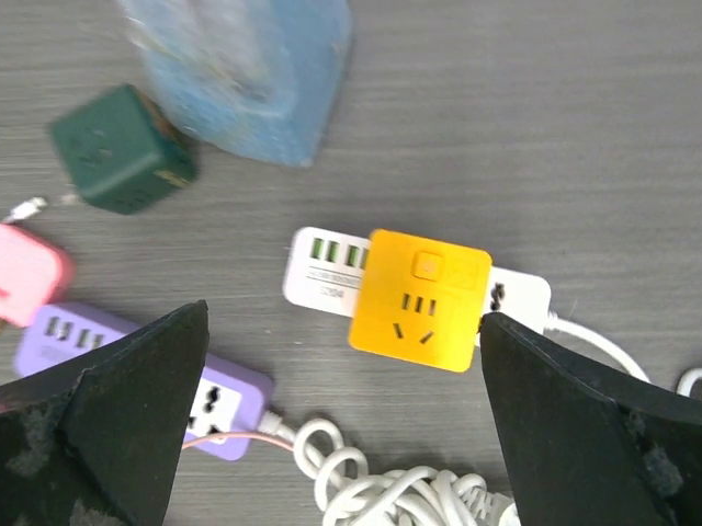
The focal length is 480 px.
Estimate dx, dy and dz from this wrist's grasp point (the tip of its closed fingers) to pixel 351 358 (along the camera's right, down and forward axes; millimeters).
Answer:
(3, 47, 169)

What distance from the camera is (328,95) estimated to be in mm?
300

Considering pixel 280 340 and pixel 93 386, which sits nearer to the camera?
pixel 93 386

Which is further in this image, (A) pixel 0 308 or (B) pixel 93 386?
(A) pixel 0 308

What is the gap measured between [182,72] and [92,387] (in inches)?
8.38

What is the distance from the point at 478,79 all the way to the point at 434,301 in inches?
7.13

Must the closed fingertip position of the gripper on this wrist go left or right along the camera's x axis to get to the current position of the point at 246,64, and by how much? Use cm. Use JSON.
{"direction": "left", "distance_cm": 4.8}

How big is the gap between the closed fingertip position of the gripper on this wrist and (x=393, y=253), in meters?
0.085

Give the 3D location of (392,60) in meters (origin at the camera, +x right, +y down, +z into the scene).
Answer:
(0.028, -0.140, 0.327)

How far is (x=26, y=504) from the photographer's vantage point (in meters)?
0.068

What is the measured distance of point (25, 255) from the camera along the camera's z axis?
1.032ft

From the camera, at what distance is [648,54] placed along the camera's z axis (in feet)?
1.048

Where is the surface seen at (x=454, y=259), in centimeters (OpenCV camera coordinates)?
(4.9, -0.2, 22.6)

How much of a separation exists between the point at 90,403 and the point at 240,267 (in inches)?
9.63

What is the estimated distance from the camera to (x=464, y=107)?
0.323 metres

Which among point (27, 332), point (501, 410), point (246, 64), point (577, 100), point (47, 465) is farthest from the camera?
point (577, 100)

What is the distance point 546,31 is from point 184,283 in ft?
0.995

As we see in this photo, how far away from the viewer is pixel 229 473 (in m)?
0.318

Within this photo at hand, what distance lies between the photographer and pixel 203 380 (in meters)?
0.291

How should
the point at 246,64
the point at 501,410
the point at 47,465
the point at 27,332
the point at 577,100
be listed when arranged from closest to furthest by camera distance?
the point at 47,465, the point at 501,410, the point at 246,64, the point at 27,332, the point at 577,100

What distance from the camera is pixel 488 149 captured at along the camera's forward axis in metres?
0.321

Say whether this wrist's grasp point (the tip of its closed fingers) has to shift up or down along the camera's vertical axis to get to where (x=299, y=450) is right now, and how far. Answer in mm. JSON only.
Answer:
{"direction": "down", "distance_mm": 100}

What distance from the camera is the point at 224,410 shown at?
29.0 centimetres

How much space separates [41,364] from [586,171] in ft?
1.235

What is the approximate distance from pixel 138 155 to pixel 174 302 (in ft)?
0.341

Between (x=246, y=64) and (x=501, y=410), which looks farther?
(x=246, y=64)

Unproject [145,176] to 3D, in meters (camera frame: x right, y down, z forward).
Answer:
(-0.122, -0.051, 0.282)
